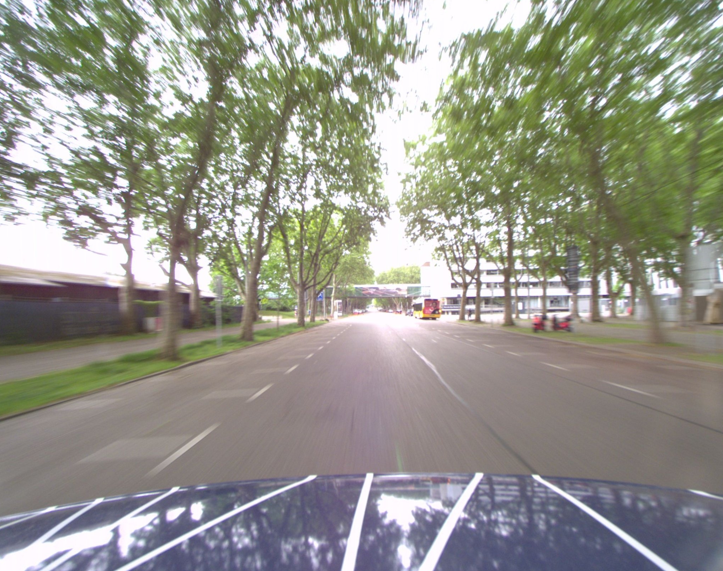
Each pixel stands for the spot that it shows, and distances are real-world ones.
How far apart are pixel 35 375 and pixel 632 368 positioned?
16.9m

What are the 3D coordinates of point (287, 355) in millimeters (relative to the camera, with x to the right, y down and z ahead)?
(-2933, 2826, 12845)

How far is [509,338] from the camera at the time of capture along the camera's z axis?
18145 millimetres

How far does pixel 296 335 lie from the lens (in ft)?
82.4

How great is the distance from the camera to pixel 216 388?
770 cm

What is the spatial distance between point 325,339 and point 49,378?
11.7 m

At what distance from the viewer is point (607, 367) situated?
8.93 metres

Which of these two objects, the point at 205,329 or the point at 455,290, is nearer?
the point at 205,329

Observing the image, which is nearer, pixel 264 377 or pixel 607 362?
pixel 264 377

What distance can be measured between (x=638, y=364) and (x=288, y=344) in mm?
14873

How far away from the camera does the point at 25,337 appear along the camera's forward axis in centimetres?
1472

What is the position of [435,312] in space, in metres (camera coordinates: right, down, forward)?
(10.37, 3.83, 44.67)

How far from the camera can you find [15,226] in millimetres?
20451

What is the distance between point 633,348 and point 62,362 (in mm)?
21221

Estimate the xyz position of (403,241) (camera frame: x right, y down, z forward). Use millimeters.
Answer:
(4785, -4836, 36585)

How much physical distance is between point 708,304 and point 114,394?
3070cm

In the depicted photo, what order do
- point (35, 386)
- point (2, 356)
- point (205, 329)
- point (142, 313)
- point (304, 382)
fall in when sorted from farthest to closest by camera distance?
point (205, 329)
point (142, 313)
point (2, 356)
point (35, 386)
point (304, 382)

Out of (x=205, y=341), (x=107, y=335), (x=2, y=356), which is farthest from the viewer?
(x=107, y=335)

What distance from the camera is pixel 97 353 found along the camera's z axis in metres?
13.5

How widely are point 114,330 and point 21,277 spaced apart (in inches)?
236

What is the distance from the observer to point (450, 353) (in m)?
11.9

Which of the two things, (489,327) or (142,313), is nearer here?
(142,313)

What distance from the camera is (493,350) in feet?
42.8
